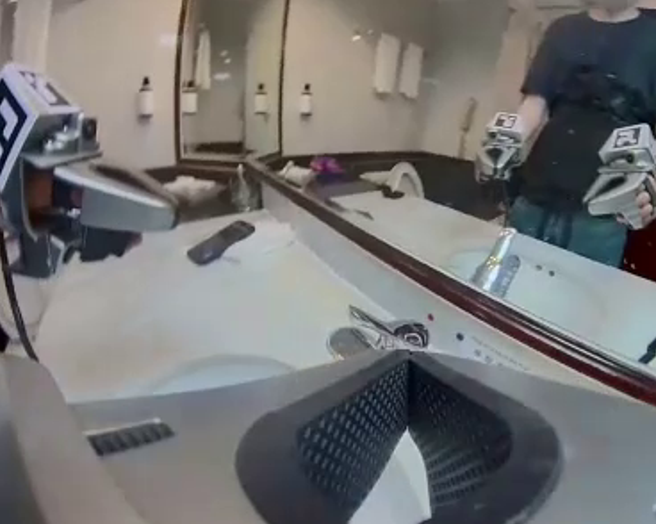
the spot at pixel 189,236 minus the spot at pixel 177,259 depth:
11.1 cm
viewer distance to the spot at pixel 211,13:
103.0 cm
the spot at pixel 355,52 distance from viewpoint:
128.6 cm
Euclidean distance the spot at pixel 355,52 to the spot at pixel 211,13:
81.7 cm
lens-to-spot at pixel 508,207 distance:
77.7 cm
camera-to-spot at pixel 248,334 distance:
45.2 cm
